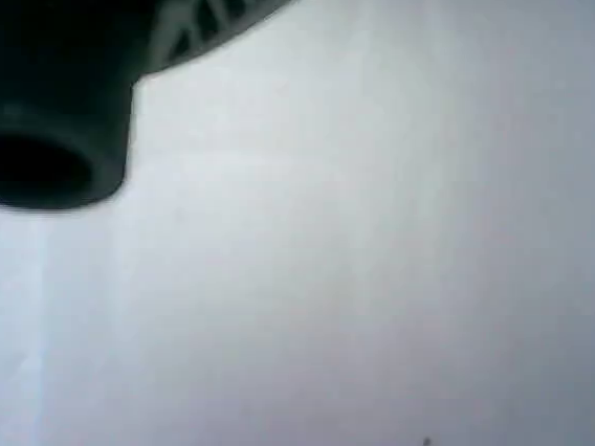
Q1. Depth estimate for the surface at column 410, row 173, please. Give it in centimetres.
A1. Approx. 23.3 centimetres

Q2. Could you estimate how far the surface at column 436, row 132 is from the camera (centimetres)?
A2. Approx. 22.9 centimetres

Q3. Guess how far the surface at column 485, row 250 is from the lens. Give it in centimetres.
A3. Approx. 23.8 centimetres

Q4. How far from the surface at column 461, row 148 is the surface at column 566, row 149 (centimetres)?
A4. Approx. 5.0 centimetres

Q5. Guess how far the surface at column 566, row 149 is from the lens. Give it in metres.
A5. Approx. 0.229 metres

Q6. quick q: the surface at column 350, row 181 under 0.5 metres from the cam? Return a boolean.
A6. True

